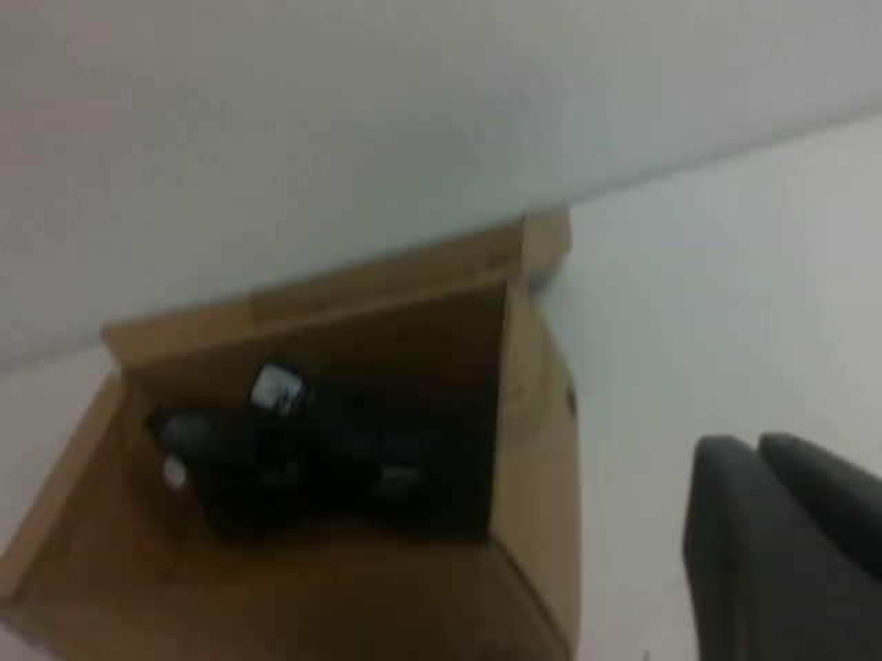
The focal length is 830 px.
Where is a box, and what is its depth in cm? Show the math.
Pixel: (115, 570)
Edges: (73, 435), (576, 435)
Apparent span = 576 - 73 = 503 px
Actual span ≈ 33.5 cm
Depth = focal length * actual span / apparent span = 830 * 33.5 / 503 = 55.3 cm
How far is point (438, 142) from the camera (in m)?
0.739
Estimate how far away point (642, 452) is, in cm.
51.8
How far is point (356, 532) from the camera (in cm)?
57.5
